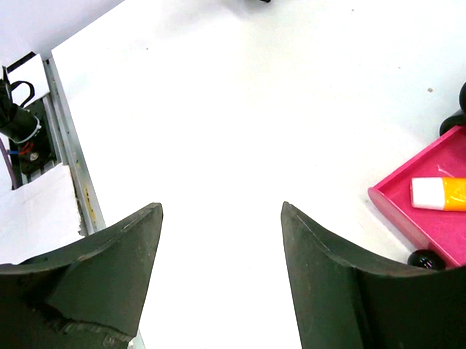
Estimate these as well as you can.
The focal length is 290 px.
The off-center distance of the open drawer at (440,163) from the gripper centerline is 0.24 meters to the right.
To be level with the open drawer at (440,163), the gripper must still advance 0.13 meters.
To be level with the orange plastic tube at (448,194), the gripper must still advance 0.09 meters.
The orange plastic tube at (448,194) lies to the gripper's right.
